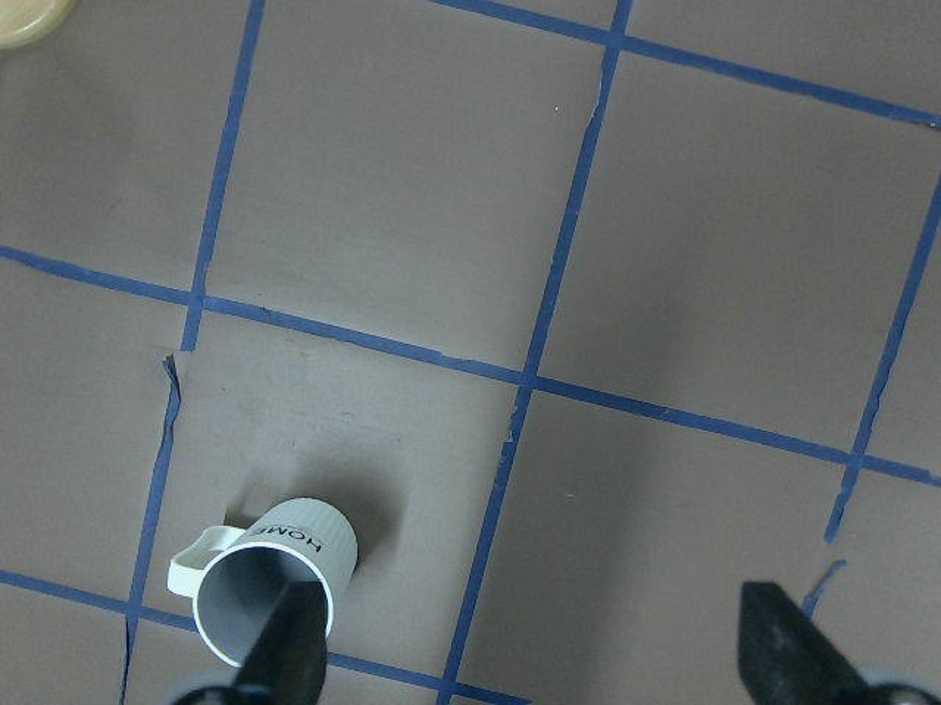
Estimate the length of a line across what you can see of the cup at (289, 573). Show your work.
Real size: about 11.0 cm
Edge pixels: (193, 607), (356, 550)
Apparent size = sqrt((356 - 193)^2 + (607 - 550)^2) = 173 px
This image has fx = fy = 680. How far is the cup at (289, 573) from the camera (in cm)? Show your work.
Distance from the camera = focal length * real size / apparent size = 680 * 11.0 / 173 = 43.2 cm
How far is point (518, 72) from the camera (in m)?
0.467
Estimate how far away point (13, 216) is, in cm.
48.5
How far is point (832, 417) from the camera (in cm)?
48.7
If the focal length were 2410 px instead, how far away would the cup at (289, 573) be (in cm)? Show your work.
Distance from the camera = focal length * real size / apparent size = 2410 * 11.0 / 173 = 153.2 cm
